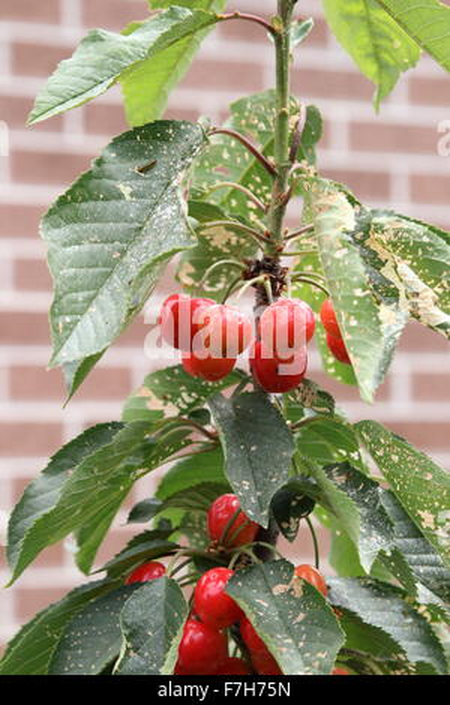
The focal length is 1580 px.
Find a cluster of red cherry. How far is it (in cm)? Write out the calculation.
Pixel: (222, 606)
Edges: (224, 495), (224, 674)
Size in pixels = 674 - 495 = 179 px
Physical size ≈ 7.4 cm
Distance = focal length * physical size / size in pixels = 1580 * 7.4 / 179 = 65.3 cm
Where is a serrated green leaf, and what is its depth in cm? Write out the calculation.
Pixel: (117, 236)
Edges: (54, 365), (168, 122)
Size in pixels = sqrt((168 - 54)^2 + (365 - 122)^2) = 268 px
Physical size ≈ 10.0 cm
Distance = focal length * physical size / size in pixels = 1580 * 10.0 / 268 = 59.0 cm
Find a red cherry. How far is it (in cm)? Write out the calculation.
Pixel: (222, 332)
Edges: (195, 336), (252, 330)
Size in pixels = sqrt((252 - 195)^2 + (336 - 330)^2) = 57 px
Physical size ≈ 2.3 cm
Distance = focal length * physical size / size in pixels = 1580 * 2.3 / 57 = 63.8 cm
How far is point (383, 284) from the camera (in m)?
0.596
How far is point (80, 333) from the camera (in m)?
0.567
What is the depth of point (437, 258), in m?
0.612
